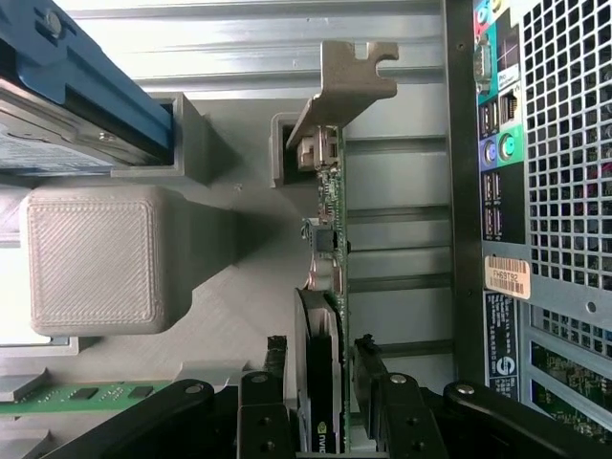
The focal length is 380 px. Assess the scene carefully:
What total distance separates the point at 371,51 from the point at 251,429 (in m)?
0.089

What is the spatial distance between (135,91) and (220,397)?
0.105 m

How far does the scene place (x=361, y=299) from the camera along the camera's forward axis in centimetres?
22.0

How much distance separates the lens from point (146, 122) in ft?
0.467

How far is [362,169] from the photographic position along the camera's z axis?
217 mm

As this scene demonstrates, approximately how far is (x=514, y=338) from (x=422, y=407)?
0.476 feet

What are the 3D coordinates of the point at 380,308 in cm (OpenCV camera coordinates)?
(4.4, 4.3, 22.0)

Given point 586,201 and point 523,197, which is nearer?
point 586,201

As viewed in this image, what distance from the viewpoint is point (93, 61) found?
102 mm

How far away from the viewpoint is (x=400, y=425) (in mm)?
81

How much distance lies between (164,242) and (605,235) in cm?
13.6

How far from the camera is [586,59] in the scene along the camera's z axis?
0.419 ft

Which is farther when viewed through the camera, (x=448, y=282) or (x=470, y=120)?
(x=448, y=282)

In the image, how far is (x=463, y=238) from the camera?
202 millimetres

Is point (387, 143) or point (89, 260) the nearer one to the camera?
point (89, 260)

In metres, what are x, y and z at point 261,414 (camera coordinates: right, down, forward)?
(-0.010, 0.041, 0.084)

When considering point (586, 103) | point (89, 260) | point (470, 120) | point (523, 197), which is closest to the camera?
point (89, 260)

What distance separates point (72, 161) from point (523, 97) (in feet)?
0.639

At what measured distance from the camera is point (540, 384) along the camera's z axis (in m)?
0.189

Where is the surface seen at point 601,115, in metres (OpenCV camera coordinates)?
(0.097, -0.039, 0.122)

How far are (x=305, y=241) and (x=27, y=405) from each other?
0.162 m

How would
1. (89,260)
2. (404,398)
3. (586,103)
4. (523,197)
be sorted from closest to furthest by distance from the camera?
(89,260)
(404,398)
(586,103)
(523,197)

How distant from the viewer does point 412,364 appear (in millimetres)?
221
